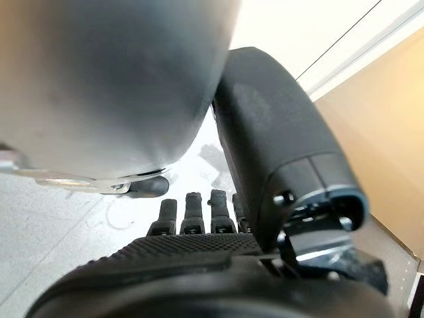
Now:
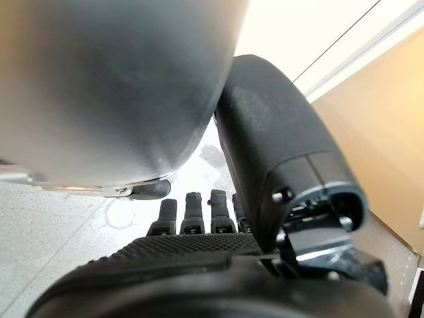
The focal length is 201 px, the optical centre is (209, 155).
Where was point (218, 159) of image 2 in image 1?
[218, 158]
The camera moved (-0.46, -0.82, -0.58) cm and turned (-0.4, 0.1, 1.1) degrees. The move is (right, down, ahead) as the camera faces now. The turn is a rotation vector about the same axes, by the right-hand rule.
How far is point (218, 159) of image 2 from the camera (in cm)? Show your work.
In image 1: (218, 158)
Lens distortion: small
Corrected for the turn = (218, 158) rotated by (0.4, -0.1, -1.1) degrees = (218, 156)
Parallax in y = 156 - 159 = -3 px, too small to triangulate
Estimated depth: about 80.1 cm
